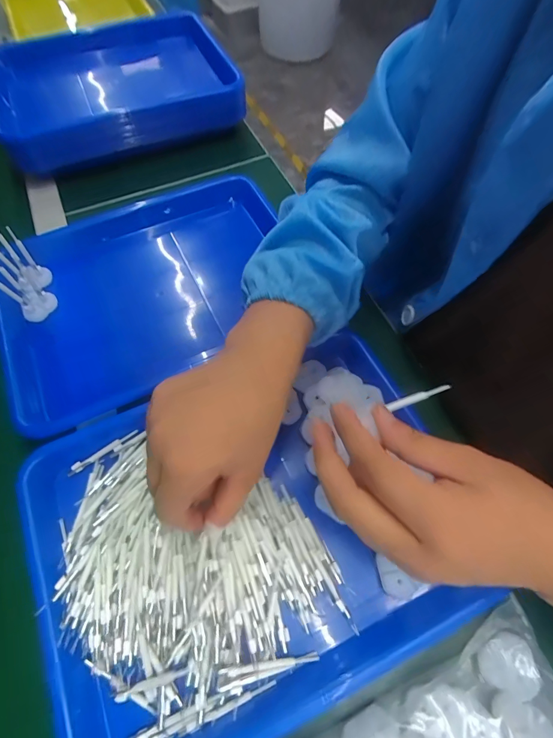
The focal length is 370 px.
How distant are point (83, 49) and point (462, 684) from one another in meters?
0.86

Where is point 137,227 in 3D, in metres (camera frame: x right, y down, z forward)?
(-0.174, -0.175, 0.439)

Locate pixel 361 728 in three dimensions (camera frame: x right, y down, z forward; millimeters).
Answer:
(54, 237, 245)

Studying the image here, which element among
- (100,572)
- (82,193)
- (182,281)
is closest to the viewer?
(100,572)

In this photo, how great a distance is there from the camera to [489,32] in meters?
0.22

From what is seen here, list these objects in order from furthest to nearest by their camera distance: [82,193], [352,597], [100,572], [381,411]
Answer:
[82,193], [352,597], [100,572], [381,411]

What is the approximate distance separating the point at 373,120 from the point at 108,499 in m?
0.37

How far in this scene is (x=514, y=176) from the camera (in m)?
0.21

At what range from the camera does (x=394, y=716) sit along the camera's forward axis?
247mm

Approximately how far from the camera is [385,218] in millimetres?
320

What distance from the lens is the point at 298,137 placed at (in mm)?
1747

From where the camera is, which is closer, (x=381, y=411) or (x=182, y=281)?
(x=381, y=411)

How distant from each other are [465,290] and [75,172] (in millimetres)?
518

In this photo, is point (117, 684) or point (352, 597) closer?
point (117, 684)

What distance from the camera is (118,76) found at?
54.0 centimetres

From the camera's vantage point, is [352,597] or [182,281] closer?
[352,597]

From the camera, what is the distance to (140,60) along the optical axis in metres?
0.55

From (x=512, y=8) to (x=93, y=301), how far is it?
0.40 metres

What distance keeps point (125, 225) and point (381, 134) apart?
11.84 inches

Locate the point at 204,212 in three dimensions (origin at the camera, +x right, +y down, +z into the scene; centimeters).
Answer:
(-9.6, -20.3, 46.9)

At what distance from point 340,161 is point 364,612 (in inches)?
14.30

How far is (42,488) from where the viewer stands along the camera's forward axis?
0.29 metres

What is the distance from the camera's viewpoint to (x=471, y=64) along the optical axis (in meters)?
0.23
